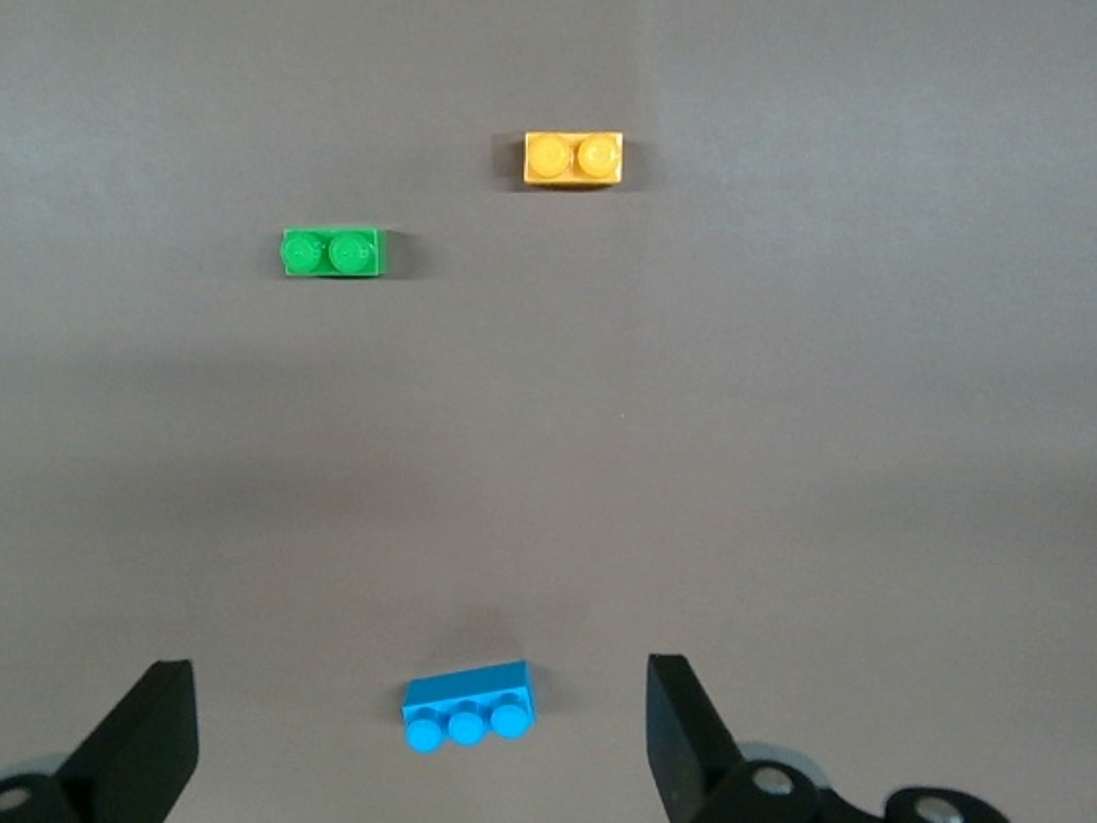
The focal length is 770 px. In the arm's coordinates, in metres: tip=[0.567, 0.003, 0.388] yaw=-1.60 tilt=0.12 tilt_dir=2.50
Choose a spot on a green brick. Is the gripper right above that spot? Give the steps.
Green brick: pixel (316, 251)
Going straight down, the gripper lands at: (495, 369)
Error right in the picture ≈ -0.112 m
Error up in the picture ≈ 0.087 m
Picture right, in the arm's axes = (cos(yaw), sin(yaw)) = (cos(-1.60), sin(-1.60)) = (-0.029, -1.000)
Picture up, in the arm's axes = (-sin(yaw), cos(yaw)) = (1.000, -0.029)
Move = error right · picture right + error up · picture up = -0.112 · (-0.029, -1.000) + 0.087 · (1.000, -0.029) = (0.090, 0.109) m
Target = tip + move = (0.567, 0.003) + (0.090, 0.109) = (0.657, 0.112) m
Distance to move = √(0.090² + 0.109²) = 0.141 m
Lined up (within 0.02 m)? 0.141 ≥ 0.02, so no
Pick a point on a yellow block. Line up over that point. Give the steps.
Yellow block: pixel (560, 158)
Going straight down, the gripper lands at: (495, 369)
Error right in the picture ≈ 0.045 m
Error up in the picture ≈ 0.141 m
Picture right, in the arm's axes = (cos(yaw), sin(yaw)) = (cos(-1.60), sin(-1.60)) = (-0.029, -1.000)
Picture up, in the arm's axes = (-sin(yaw), cos(yaw)) = (1.000, -0.029)
Move = error right · picture right + error up · picture up = 0.045 · (-0.029, -1.000) + 0.141 · (1.000, -0.029) = (0.140, -0.049) m
Target = tip + move = (0.567, 0.003) + (0.140, -0.049) = (0.707, -0.046) m
Distance to move = √(0.140² + (-0.049)²) = 0.148 m
Lined up before the move (within 0.02 m)? 0.148 ≥ 0.02, so no
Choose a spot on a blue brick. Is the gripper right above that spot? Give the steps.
Blue brick: pixel (469, 703)
Going straight down, the gripper lands at: (495, 369)
Error right in the picture ≈ -0.020 m
Error up in the picture ≈ -0.240 m
Picture right, in the arm's axes = (cos(yaw), sin(yaw)) = (cos(-1.60), sin(-1.60)) = (-0.029, -1.000)
Picture up, in the arm's axes = (-sin(yaw), cos(yaw)) = (1.000, -0.029)
Move = error right · picture right + error up · picture up = -0.020 · (-0.029, -1.000) + (-0.240) · (1.000, -0.029) = (-0.239, 0.027) m
Target = tip + move = (0.567, 0.003) + (-0.239, 0.027) = (0.328, 0.030) m
Distance to move = √((-0.239)² + 0.027²) = 0.241 m
Lined up (within 0.02 m)? 0.241 ≥ 0.02, so no
